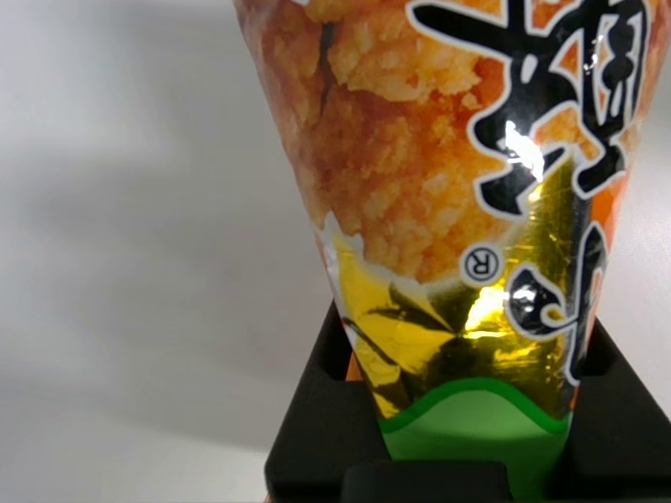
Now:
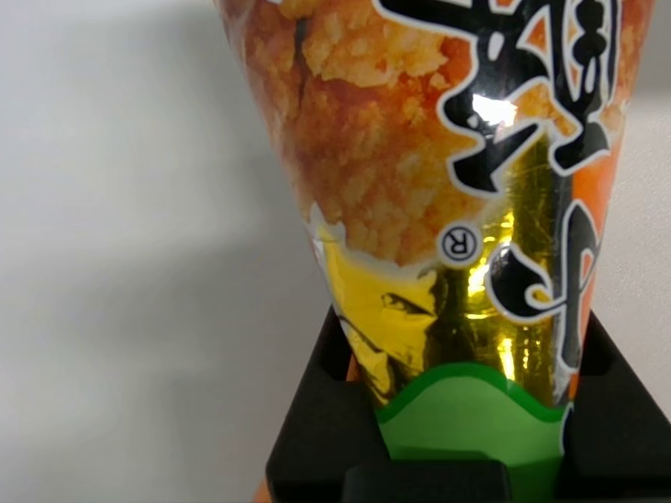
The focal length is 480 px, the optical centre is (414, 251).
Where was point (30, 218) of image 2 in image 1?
out of view
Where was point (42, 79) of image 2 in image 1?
out of view
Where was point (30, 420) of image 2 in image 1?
out of view
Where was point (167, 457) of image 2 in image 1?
out of view
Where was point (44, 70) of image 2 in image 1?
out of view
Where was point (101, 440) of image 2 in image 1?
out of view
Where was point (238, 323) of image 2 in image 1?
out of view
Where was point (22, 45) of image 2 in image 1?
out of view
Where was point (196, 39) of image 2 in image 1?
out of view
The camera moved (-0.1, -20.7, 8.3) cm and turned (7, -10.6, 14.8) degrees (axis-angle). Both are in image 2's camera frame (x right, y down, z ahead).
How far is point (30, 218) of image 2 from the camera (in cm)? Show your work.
Same point in image 1: out of view, so can't triangulate
Depth by eye ≈ 16.5 cm
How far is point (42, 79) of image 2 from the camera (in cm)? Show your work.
Same point in image 1: out of view, so can't triangulate
Depth by eye ≈ 16.5 cm
